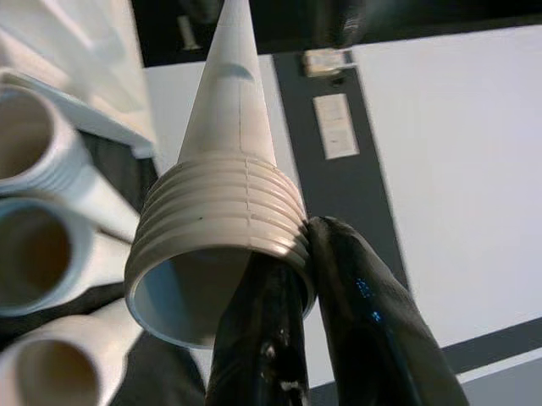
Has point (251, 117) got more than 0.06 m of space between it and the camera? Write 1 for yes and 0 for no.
1
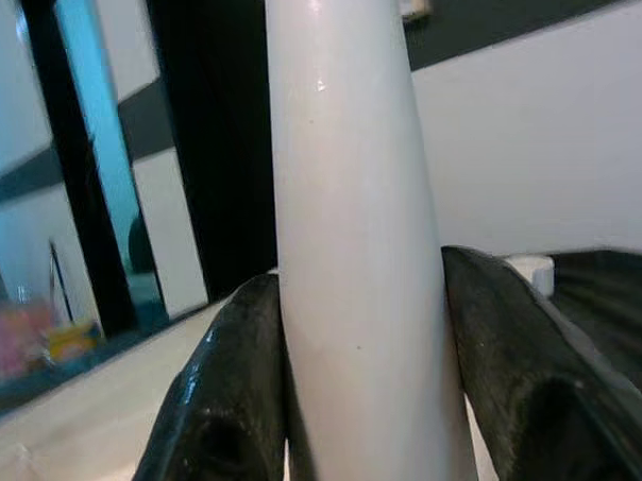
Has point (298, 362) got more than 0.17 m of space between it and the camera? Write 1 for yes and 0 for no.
0
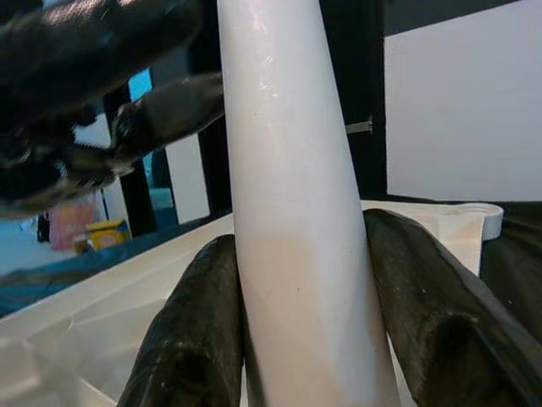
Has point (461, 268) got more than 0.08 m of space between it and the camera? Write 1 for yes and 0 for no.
0
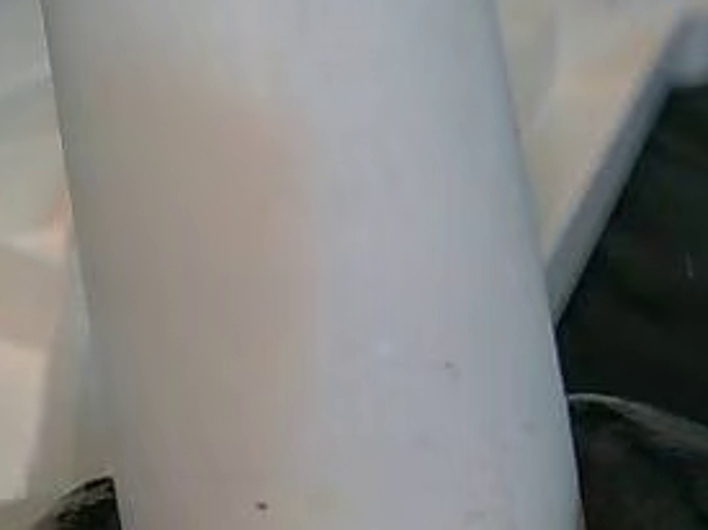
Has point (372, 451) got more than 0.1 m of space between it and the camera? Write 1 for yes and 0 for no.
0
